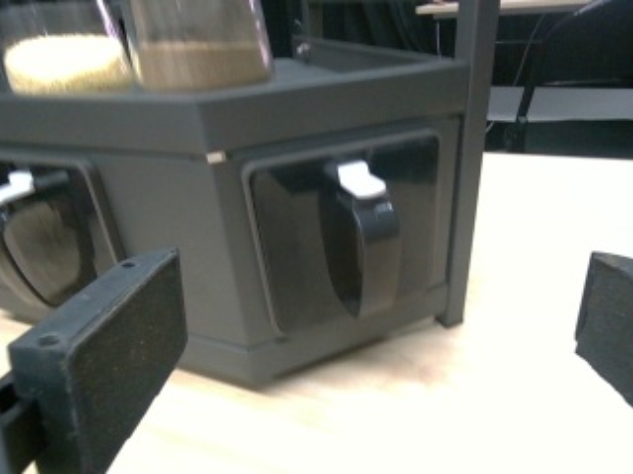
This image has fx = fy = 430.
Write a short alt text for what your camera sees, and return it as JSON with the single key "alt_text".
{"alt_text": "Dark storage rack with handled containers in its lower slots and clear containers on top, seen between two black gripper fingers"}

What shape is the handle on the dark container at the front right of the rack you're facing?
It is a curved loop, like the handle of a jug.

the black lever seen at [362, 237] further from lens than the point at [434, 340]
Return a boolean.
False

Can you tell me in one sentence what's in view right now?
A dark grey rack stands on a pale wooden surface, holding dark containers with curved handles below and clear containers of grainy material above, with my black gripper fingers on either side.

